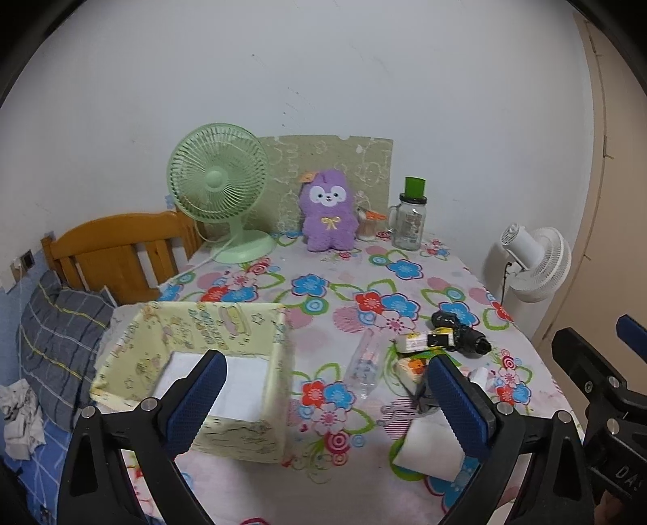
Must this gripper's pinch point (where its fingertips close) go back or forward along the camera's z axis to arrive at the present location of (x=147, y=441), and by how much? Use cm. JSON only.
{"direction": "back", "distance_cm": 8.4}

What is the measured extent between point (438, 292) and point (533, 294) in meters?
0.47

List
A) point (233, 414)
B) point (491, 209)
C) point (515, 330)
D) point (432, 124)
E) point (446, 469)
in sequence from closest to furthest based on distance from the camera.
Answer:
1. point (446, 469)
2. point (233, 414)
3. point (515, 330)
4. point (432, 124)
5. point (491, 209)

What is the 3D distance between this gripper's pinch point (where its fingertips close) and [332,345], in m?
0.23

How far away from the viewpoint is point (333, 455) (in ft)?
0.70

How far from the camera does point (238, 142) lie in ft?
1.32

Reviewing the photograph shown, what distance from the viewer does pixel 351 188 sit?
0.67 metres

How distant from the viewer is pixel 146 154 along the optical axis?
535 millimetres

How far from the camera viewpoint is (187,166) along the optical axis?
397 mm

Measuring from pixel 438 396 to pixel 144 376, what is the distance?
1.039 feet

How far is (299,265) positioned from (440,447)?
17.66 inches

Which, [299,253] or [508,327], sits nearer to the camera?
[508,327]

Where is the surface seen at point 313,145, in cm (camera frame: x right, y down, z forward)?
(-3.2, -37.0, 59.9)

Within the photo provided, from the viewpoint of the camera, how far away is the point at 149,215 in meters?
0.61

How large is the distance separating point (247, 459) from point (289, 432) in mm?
61

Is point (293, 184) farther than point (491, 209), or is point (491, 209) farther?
point (491, 209)

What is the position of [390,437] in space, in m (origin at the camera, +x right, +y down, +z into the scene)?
(0.071, 0.172, 0.229)

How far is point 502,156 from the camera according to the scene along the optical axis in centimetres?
60.9

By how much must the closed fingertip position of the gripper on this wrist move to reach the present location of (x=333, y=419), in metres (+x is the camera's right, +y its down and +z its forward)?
(0.008, 0.122, 0.122)

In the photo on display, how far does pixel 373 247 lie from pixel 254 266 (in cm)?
30.5

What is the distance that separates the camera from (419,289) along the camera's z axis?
472 millimetres

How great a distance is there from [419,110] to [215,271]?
0.70 m

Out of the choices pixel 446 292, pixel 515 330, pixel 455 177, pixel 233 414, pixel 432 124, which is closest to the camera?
pixel 233 414

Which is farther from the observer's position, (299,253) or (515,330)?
(299,253)

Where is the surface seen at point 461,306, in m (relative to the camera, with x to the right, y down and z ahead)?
(0.259, 0.046, 0.426)

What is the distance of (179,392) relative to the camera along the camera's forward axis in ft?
0.24

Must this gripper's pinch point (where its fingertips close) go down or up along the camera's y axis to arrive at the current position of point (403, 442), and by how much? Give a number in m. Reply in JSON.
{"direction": "down", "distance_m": 0.132}
